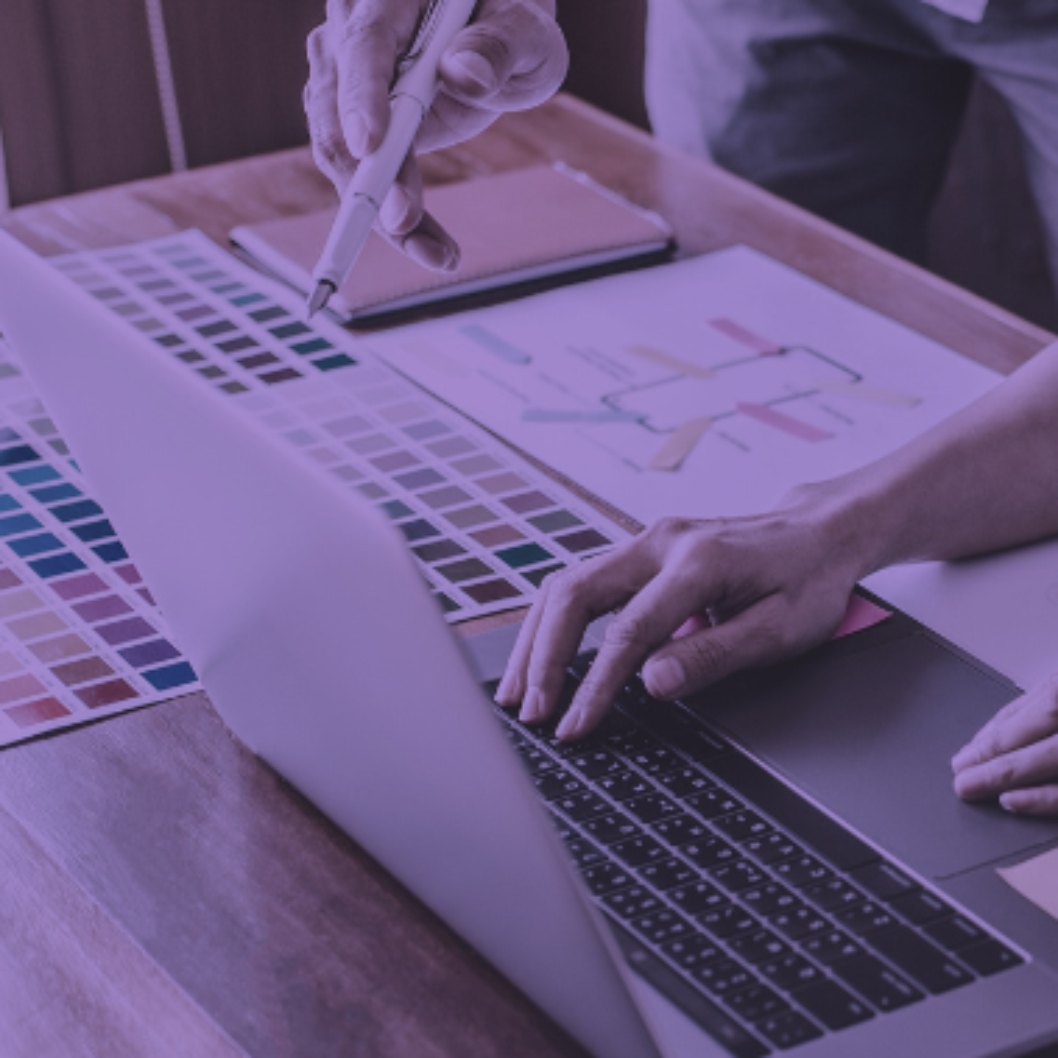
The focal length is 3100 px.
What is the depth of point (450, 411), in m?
1.353
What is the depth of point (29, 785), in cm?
104.8
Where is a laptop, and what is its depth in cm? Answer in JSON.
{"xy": [626, 841], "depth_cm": 99.7}
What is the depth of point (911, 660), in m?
1.124
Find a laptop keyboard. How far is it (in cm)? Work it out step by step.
Pixel: (746, 894)
Endpoints: (489, 688), (936, 995)
Span in pixels = √((936 - 489)² + (995 - 688)²) = 542 px
True span ≈ 16.9 cm
Depth = focal length × true span / span in pixels = 3100 × 16.9 / 542 = 96.7 cm
